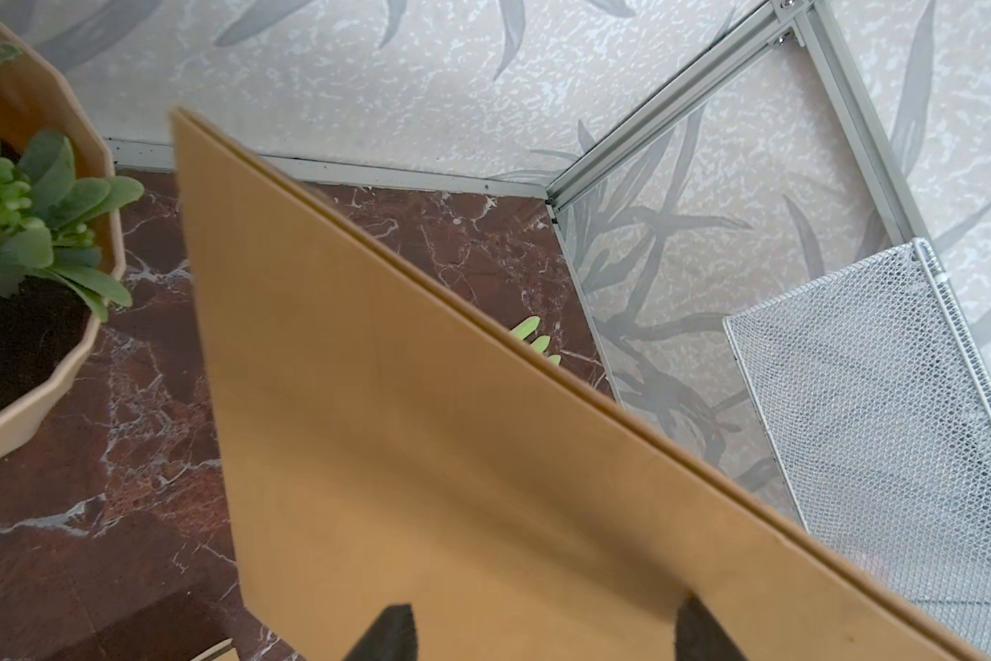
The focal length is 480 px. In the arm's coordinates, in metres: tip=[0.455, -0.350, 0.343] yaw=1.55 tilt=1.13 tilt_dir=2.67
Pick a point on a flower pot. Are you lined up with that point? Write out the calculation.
Flower pot: pixel (23, 96)
Spot straight below the gripper: (192, 626)
Offset right in the image ≈ -0.139 m
Offset up in the image ≈ 0.171 m
Image right, in the arm's axes = (cos(yaw), sin(yaw)) = (cos(1.55), sin(1.55)) = (0.021, 1.000)
Image up, in the arm's axes = (-sin(yaw), cos(yaw)) = (-1.000, 0.021)
Move = offset right × image right + offset up × image up = -0.139 × (0.021, 1.000) + 0.171 × (-1.000, 0.021) = (-0.174, -0.135) m
New position = tip + move = (0.455, -0.350) + (-0.174, -0.135) = (0.281, -0.485) m
Length of the move = √((-0.174)² + (-0.135)²) = 0.220 m
Lined up (within 0.02 m)? 0.220 ≥ 0.02, so no
